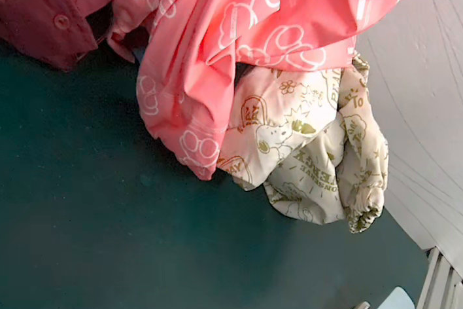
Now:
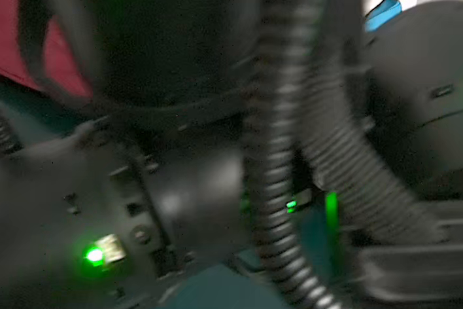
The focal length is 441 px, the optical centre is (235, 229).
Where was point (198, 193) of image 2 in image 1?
moved
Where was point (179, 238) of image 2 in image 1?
moved
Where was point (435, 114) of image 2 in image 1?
moved
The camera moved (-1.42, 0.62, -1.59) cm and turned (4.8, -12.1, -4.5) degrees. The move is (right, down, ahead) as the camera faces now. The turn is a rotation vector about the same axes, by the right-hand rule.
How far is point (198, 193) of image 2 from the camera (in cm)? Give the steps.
Match in image 1: it moved, so can't triangulate
Depth ≈ 11.9 cm
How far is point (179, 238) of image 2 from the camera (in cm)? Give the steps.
Match in image 1: it moved, so can't triangulate
Depth ≈ 12.2 cm
